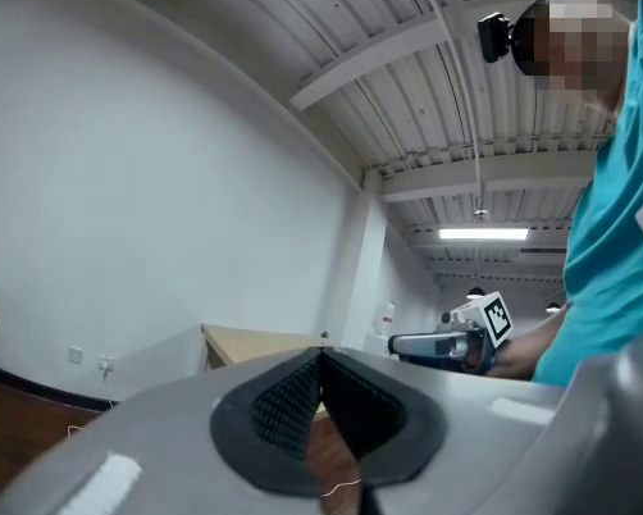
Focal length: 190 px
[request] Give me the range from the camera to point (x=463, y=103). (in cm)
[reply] about 111.1 cm
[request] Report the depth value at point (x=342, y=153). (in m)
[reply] about 1.836 m
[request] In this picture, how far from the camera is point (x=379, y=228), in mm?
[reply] about 2216 mm
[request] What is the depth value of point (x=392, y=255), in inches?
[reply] about 120.8 in
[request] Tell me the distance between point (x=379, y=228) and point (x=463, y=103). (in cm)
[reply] about 149.7 cm
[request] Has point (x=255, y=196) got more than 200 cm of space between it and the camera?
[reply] no
